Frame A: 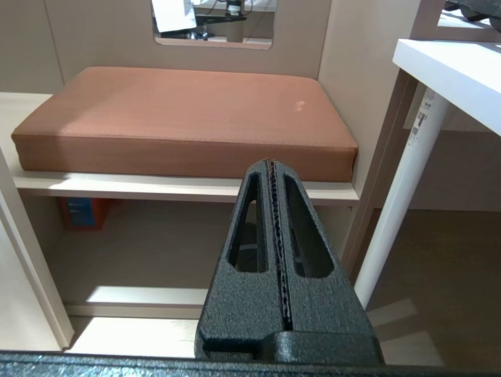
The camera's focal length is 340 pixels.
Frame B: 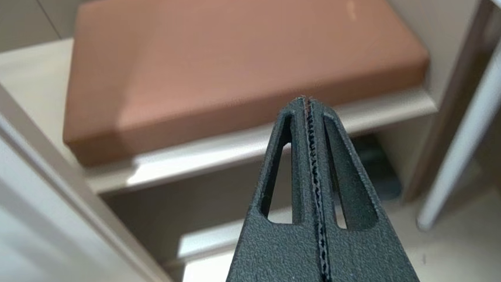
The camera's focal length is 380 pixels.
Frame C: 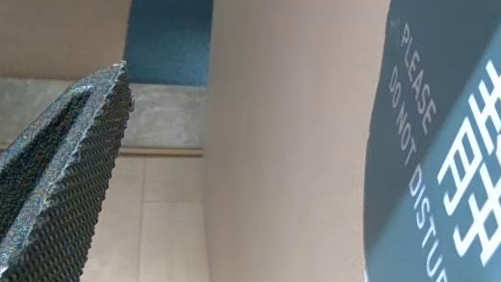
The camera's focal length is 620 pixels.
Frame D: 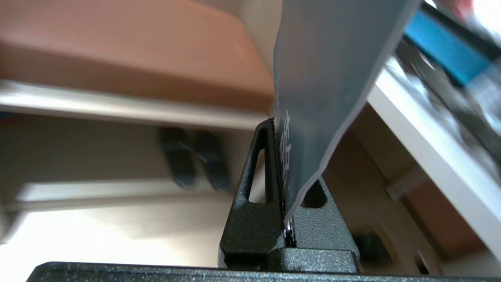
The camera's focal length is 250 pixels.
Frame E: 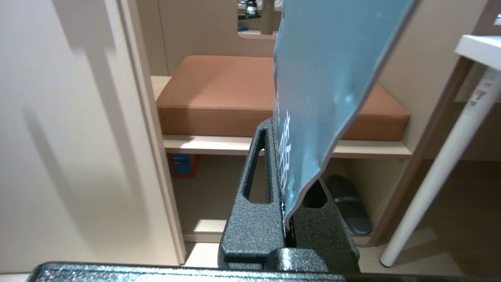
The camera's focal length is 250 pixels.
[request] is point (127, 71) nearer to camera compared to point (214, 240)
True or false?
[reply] true
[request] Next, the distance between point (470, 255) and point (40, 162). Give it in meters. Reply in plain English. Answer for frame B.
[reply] Measured point to point, point (470, 255) and point (40, 162) are 1.005 metres apart.
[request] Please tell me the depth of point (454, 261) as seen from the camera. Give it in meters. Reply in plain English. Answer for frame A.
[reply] The camera is separated from point (454, 261) by 1.151 metres.
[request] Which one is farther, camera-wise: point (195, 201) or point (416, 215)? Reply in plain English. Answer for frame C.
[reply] Seen from the camera, of point (195, 201) and point (416, 215) the further one is point (195, 201).
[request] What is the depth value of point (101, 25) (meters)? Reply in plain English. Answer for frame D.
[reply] Point (101, 25) is at a depth of 0.548 metres.
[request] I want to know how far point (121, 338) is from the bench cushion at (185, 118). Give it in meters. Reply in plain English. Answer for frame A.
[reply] Point (121, 338) and the bench cushion at (185, 118) sit about 0.581 metres from each other.
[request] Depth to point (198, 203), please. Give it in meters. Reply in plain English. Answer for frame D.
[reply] The estimated depth of point (198, 203) from the camera is 0.951 metres.
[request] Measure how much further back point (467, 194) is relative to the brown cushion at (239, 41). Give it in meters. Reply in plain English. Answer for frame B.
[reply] The additional distance from the camera to point (467, 194), beyond the brown cushion at (239, 41), is 0.289 metres.
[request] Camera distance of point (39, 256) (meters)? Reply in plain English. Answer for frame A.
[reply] The distance between the lens and point (39, 256) is 0.652 metres.
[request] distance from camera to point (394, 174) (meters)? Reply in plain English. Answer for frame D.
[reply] The estimated depth of point (394, 174) from the camera is 1.637 metres.
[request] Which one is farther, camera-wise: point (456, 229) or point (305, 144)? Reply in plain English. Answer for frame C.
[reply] Of point (456, 229) and point (305, 144), the more distant from the viewpoint is point (305, 144).
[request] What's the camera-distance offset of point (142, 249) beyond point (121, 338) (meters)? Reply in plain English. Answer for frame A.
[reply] Taking point (121, 338) as the reference, point (142, 249) is farther away by 0.163 metres.
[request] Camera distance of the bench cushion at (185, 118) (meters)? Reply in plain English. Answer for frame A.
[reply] The distance between the lens and the bench cushion at (185, 118) is 0.716 metres.
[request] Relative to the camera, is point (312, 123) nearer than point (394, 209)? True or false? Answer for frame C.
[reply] false
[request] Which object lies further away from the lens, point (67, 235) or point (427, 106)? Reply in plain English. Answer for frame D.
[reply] Between point (67, 235) and point (427, 106), the more distant from the lens is point (67, 235).
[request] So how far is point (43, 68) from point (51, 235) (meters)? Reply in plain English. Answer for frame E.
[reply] From point (43, 68) to point (51, 235) it is 0.503 metres.
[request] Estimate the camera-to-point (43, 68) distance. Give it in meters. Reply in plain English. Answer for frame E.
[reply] Point (43, 68) appears at a camera distance of 0.439 metres.
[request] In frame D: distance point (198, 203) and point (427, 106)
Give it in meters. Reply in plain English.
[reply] The distance of point (198, 203) from point (427, 106) is about 0.774 metres.
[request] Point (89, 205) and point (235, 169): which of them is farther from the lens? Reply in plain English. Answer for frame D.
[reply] Of point (89, 205) and point (235, 169), the more remote from the camera is point (235, 169).
